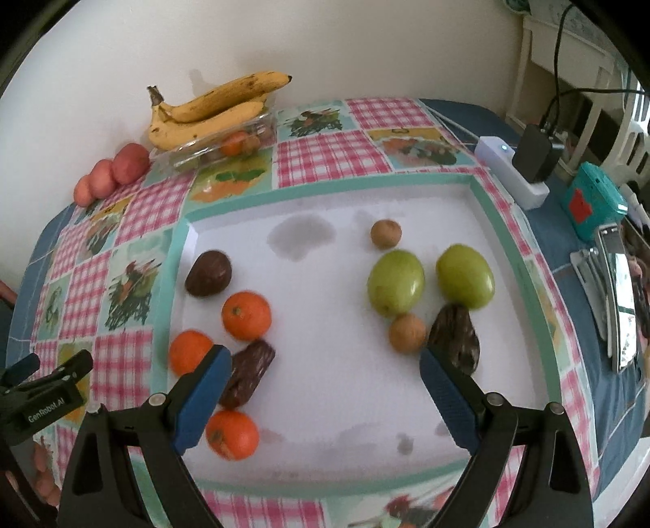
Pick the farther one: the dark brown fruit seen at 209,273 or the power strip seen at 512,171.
power strip
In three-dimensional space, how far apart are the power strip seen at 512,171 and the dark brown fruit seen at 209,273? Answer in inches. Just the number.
13
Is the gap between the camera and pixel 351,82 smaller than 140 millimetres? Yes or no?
no
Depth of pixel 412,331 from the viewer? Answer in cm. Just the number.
15
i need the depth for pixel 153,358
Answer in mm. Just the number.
149
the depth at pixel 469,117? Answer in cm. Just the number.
33
